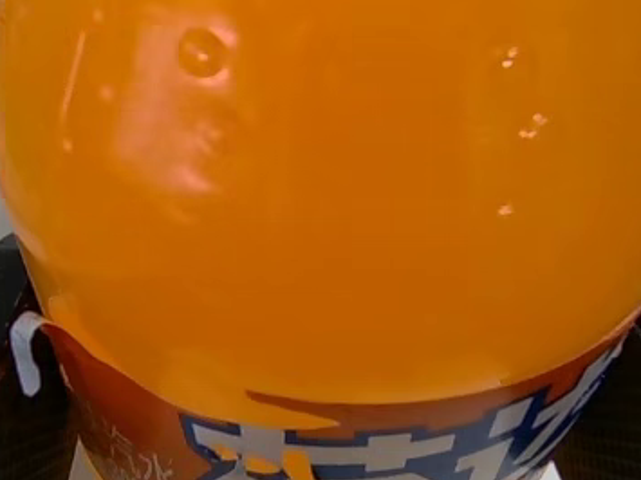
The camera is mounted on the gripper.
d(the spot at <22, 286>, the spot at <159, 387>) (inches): 0.9
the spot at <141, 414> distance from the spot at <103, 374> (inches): 0.2
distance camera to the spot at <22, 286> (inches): 2.8
